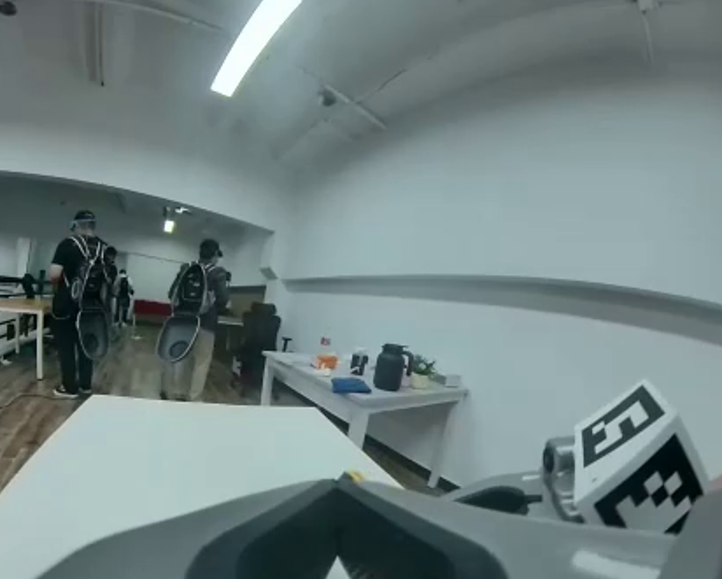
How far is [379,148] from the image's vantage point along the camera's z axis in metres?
2.523

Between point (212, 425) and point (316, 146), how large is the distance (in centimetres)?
330.2

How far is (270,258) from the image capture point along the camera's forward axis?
3418mm

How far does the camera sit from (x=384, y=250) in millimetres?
2280

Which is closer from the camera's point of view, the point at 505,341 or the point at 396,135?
the point at 505,341

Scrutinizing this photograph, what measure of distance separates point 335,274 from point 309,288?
0.591 m

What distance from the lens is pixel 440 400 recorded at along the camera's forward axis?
140.7 cm

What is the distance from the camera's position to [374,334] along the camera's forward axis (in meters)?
2.335

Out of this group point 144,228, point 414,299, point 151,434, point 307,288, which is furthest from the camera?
point 144,228

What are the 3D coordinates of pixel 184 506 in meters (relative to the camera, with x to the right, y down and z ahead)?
(-0.229, 0.273, 0.224)

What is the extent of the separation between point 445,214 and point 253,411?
182.0 centimetres

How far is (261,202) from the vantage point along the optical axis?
3.329 metres

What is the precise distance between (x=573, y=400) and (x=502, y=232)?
110.3 centimetres

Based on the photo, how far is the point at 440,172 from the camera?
2.008 meters

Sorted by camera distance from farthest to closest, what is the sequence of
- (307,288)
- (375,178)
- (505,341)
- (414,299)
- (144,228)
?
(144,228) > (307,288) > (375,178) > (414,299) > (505,341)

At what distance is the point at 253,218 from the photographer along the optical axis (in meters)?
3.265

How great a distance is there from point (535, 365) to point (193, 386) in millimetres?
2665

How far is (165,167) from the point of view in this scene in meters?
2.546

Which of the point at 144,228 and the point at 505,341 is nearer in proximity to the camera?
the point at 505,341

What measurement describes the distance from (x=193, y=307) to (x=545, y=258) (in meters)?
2.552

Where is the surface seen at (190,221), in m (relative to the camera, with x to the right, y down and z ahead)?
(-3.237, -1.436, 4.579)

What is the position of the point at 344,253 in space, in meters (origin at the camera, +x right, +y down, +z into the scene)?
(-0.161, -0.357, 2.639)

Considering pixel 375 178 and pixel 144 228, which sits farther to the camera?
pixel 144 228
